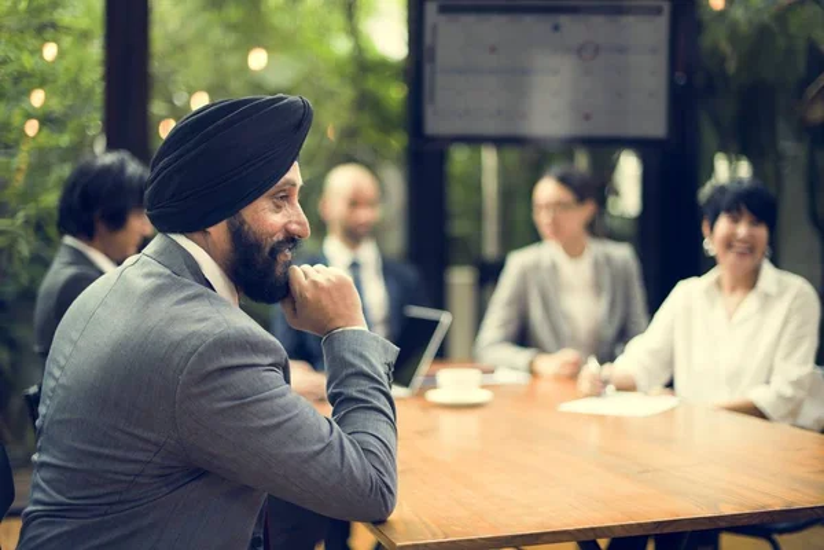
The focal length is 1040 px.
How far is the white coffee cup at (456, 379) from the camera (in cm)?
304.1
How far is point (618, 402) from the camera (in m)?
2.883
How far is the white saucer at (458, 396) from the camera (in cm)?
299.2
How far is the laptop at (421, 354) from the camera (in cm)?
322.9
